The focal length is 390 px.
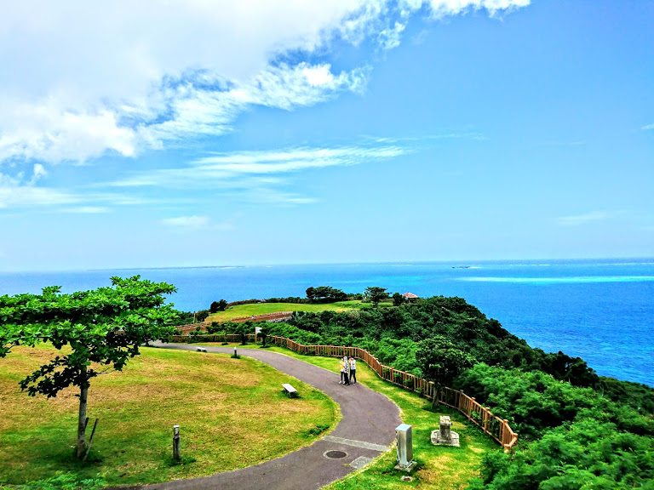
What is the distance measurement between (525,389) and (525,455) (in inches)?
343

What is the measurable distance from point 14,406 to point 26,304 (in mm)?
8912

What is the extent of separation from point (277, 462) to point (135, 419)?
23.6 ft

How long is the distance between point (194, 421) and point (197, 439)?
6.64 ft

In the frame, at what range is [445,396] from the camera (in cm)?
1958

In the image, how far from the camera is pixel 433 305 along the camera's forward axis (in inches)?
2202

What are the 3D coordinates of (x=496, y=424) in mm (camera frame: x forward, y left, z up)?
(15188, -6625, -7023)

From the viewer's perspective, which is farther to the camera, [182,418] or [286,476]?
[182,418]

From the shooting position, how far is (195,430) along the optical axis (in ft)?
50.7

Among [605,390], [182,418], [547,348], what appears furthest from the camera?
[547,348]

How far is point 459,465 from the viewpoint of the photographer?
1268 cm

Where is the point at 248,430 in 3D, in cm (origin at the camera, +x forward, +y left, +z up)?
(1556, 315, -743)

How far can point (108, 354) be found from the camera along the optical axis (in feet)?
36.4

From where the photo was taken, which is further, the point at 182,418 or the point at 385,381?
the point at 385,381

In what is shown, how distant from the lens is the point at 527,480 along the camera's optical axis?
827cm

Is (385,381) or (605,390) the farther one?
(605,390)

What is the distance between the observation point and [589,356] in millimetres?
55750

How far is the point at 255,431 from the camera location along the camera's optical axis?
15492 millimetres

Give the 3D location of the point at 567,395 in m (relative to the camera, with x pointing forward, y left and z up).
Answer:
(16.28, -10.06, -6.28)

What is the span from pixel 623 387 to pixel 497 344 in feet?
41.2

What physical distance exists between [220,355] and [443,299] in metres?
40.8

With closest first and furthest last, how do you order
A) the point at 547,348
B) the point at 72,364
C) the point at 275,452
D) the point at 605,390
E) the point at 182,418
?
the point at 72,364 < the point at 275,452 < the point at 182,418 < the point at 605,390 < the point at 547,348

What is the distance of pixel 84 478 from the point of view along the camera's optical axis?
36.4 feet
